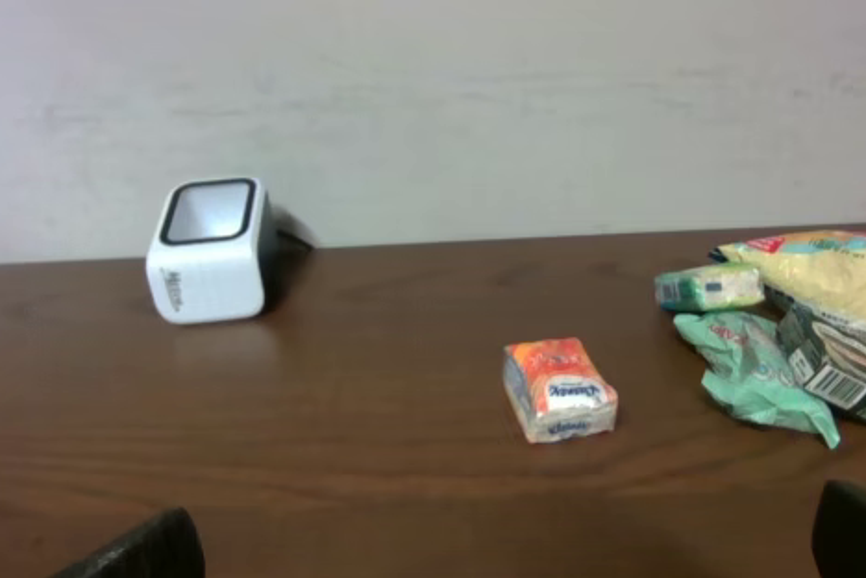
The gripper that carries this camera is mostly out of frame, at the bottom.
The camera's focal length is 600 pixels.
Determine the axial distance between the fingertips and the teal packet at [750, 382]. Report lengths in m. 0.245 meters
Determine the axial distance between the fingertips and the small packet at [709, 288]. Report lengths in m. 0.339 meters
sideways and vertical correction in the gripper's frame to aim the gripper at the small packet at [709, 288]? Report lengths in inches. 6.1 inches to the right and 3.2 inches down
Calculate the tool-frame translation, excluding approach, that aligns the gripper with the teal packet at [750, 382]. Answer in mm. 154 millimeters to the right and 107 millimeters down
